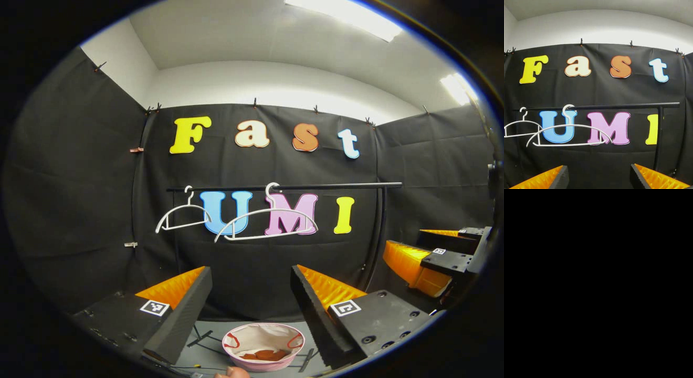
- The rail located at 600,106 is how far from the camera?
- about 46.2 centimeters
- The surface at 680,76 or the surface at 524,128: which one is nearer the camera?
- the surface at 524,128
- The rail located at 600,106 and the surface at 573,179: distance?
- about 89.2 centimeters
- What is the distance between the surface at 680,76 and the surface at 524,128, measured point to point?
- about 160.5 centimeters
